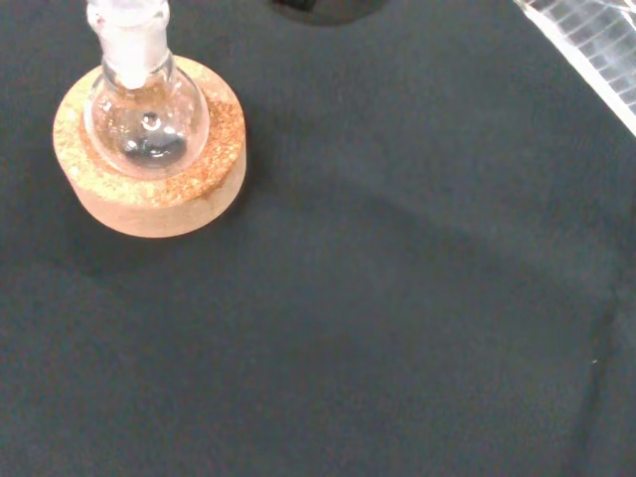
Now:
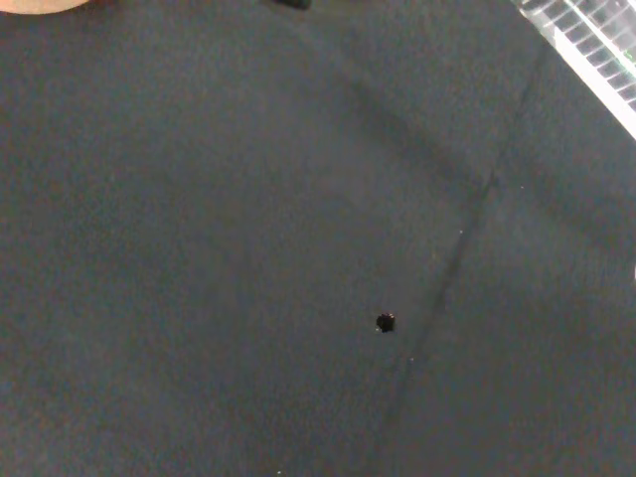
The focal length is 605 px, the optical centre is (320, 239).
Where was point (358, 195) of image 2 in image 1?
[479, 340]
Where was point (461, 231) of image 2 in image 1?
[596, 360]
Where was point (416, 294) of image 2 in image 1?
[561, 435]
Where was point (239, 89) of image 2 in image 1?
[352, 261]
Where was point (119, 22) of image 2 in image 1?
[246, 226]
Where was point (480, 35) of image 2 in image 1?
[572, 165]
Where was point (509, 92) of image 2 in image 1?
[616, 213]
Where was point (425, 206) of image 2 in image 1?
[552, 340]
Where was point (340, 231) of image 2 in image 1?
[467, 378]
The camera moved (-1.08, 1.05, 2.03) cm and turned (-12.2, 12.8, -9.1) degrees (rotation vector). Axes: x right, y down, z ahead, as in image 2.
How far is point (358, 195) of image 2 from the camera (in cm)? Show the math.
Same point in image 1: (479, 340)
Lens distortion: small
Corrected for the turn = (479, 340) rotated by (12.2, -12.8, 9.1) degrees = (332, 221)
Parallax in x = 332 - 358 = -26 px
Pixels from centre = 332 - 320 = 12 px
Depth = (focal length * move right - pixels from centre * move ahead) / parallax = (605 * (-1.08) - 12 * 2.03) / (-26) = (-653.4 - 24.36) / (-26) = -677.76 / (-26) = 26.1 cm
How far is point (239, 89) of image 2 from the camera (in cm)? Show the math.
Same point in image 1: (352, 261)
Lens distortion: small
Corrected for the turn = (352, 261) rotated by (12.2, -12.8, 9.1) degrees = (222, 124)
Parallax in y = 124 - 89 = 35 px
Pixels from centre = 124 - 239 = -115 px
Depth = (focal length * move down - pixels from centre * move ahead) / parallax = (605 * 1.05 - (-115) * 2.03) / 35 = (635.25 - (-233.45)) / 35 = 868.7 / 35 = 24.8 cm
